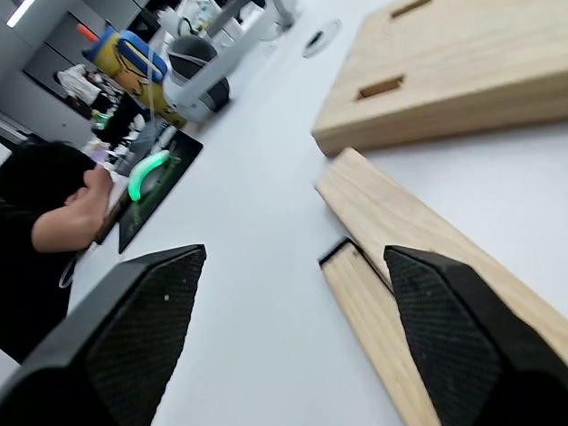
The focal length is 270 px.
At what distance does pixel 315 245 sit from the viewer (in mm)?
184

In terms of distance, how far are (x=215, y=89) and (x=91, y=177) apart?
2.018 ft

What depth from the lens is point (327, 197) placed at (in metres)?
0.167

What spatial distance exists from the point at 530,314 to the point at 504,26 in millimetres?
151

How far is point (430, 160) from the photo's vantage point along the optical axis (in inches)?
6.39

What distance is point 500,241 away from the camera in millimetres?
115

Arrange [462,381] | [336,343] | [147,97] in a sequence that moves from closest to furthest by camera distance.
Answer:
1. [462,381]
2. [336,343]
3. [147,97]

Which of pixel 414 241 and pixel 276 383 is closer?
pixel 414 241

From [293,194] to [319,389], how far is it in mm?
147

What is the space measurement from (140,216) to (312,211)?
0.421 meters

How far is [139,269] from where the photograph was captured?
0.067 meters

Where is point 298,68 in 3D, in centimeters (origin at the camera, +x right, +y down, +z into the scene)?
(2.0, -19.1, 38.0)

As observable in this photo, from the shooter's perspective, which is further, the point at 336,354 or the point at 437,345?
the point at 336,354

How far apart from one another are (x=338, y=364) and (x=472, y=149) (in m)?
0.134

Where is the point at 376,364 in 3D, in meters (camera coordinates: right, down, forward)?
(0.039, 0.063, 0.109)

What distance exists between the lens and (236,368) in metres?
0.168

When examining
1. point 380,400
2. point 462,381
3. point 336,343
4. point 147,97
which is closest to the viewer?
point 462,381

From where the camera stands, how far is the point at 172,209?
41.8 cm

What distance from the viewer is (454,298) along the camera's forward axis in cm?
5.6

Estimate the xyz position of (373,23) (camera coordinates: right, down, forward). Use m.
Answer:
(0.078, -0.163, 0.248)

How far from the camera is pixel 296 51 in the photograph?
41.5 cm

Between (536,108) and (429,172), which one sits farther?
(429,172)

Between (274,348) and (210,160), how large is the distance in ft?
1.062
